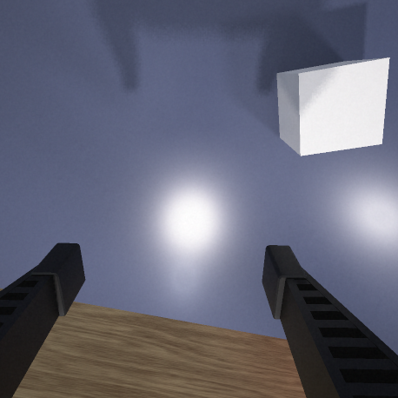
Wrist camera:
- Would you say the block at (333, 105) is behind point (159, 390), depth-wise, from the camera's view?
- nope
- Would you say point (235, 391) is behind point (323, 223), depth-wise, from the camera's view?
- yep
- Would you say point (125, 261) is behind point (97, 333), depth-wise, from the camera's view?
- nope
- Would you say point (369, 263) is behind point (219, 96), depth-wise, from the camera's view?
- yep
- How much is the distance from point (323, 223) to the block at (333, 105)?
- 11.6 cm
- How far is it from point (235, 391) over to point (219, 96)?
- 54.0 cm
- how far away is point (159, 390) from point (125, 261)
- 36.9 cm
